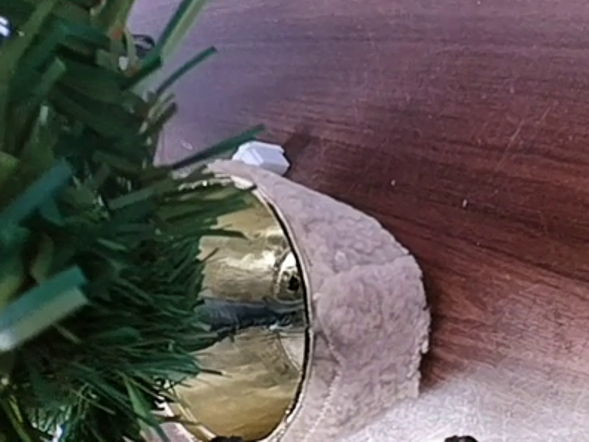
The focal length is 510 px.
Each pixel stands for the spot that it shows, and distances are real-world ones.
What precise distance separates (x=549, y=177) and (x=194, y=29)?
258 millimetres

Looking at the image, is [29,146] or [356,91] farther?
[356,91]

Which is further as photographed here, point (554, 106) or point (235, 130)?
point (235, 130)

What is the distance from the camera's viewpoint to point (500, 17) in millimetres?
169

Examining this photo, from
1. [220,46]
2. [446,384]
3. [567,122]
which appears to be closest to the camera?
[567,122]

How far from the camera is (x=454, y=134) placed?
0.182 meters

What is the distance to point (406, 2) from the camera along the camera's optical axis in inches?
7.92

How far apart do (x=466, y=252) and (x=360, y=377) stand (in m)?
0.059

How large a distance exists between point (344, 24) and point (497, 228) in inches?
4.83

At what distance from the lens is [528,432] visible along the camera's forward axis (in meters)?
0.151

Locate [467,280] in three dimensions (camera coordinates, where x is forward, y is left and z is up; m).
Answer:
(0.174, -0.062, -0.022)

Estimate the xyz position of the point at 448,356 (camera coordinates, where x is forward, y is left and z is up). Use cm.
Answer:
(17.7, -5.6, -5.1)

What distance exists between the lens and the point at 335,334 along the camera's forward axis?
147 millimetres

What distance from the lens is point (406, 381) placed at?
18.1 cm

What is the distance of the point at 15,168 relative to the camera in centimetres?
8.3

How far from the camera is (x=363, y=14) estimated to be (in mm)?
219

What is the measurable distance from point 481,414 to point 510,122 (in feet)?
0.347

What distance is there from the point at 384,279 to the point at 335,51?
4.60 inches

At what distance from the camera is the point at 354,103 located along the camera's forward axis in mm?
218

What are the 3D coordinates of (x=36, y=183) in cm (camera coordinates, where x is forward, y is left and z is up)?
(8.5, 4.8, 0.6)

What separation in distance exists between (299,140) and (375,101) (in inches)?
1.83

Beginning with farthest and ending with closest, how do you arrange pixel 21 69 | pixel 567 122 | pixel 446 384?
pixel 446 384
pixel 567 122
pixel 21 69
